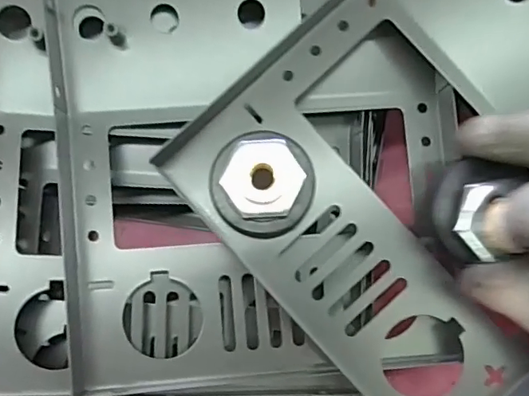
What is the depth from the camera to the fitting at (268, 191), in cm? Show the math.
Opposite edges: (261, 132), (261, 238)
Actual span across the view ≈ 3.9 cm
Span in the image = 238 - 132 = 106 px
Focal length ≈ 520 px
Distance = focal length × actual span / span in the image = 520 × 3.9 / 106 = 19.1 cm
